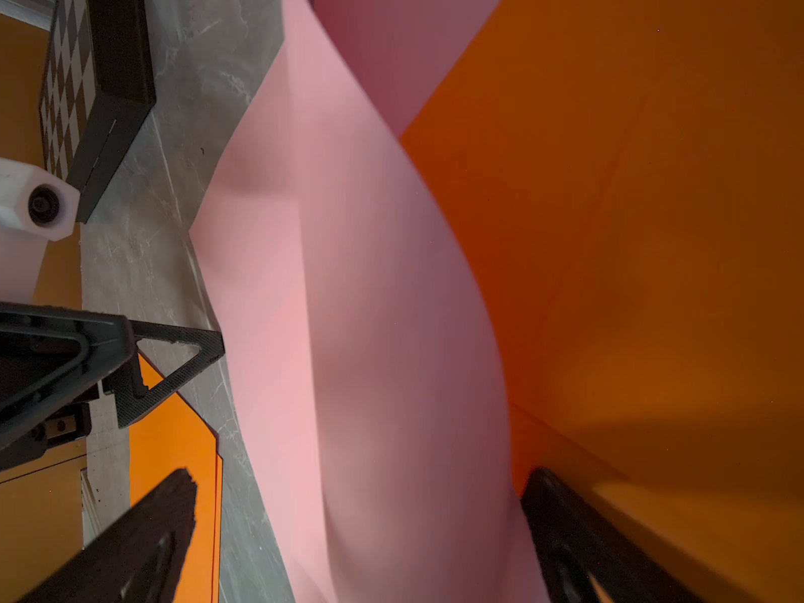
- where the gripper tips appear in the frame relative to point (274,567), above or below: above
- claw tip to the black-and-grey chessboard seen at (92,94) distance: 33.6 cm
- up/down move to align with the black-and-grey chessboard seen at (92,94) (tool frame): up 10.0 cm
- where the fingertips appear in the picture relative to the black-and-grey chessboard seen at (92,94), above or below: below
